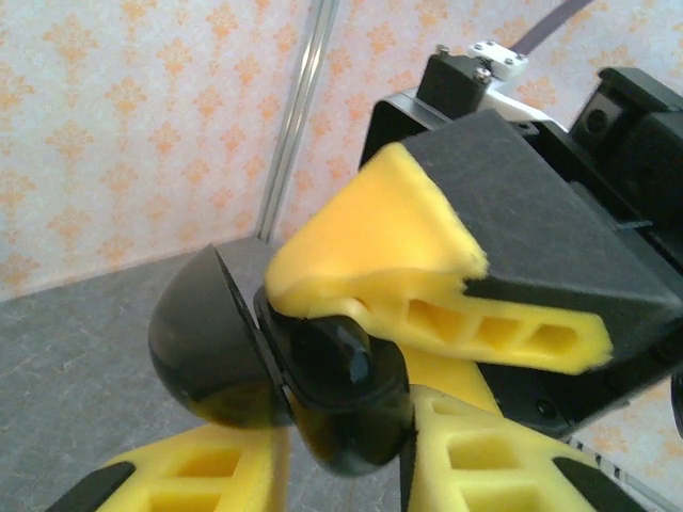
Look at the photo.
Operator: What's the z-distance of the point at (x=495, y=142) from the camera?
a: 0.084 metres
b: 0.145 metres
Robot: a
Operator: Depth comparison between the lid located at (x=204, y=341) and the point at (x=205, y=235): which is farther?
a: the point at (x=205, y=235)
b: the lid located at (x=204, y=341)
Robot: a
Operator: Give me the range from the camera to the open black case located at (x=342, y=396).
a: 0.067 metres
b: 0.033 metres
Robot: a
Operator: Estimate the camera's range to the point at (x=297, y=68).
a: 0.815 metres
b: 0.455 metres
Robot: a
Operator: Find out if the point at (x=63, y=358) is farther than 1 metre from the camera
a: Yes
b: No
Robot: b
Operator: Need the closer of the point at (x=435, y=78) and the point at (x=353, y=326) to the camera.
a: the point at (x=435, y=78)
b: the point at (x=353, y=326)
Robot: b
Operator: Checking: how far is the point at (x=654, y=421) from my camera right now?
a: 0.884 metres
b: 0.630 metres
c: 1.241 metres
Robot: b
